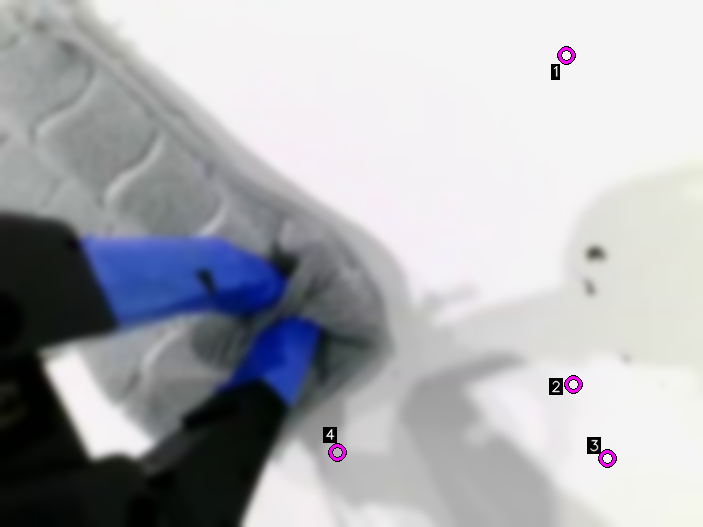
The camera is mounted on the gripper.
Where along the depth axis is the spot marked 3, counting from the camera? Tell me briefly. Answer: 14.8cm.
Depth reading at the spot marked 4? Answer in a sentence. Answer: It's roughly 18.0cm from the lens.
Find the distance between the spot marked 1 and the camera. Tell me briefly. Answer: 12.0cm.
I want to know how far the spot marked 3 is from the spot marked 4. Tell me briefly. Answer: 8.8cm
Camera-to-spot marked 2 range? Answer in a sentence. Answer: The camera is 14.5cm from the spot marked 2.
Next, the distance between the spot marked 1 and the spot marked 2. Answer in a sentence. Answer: It's about 9.0cm.
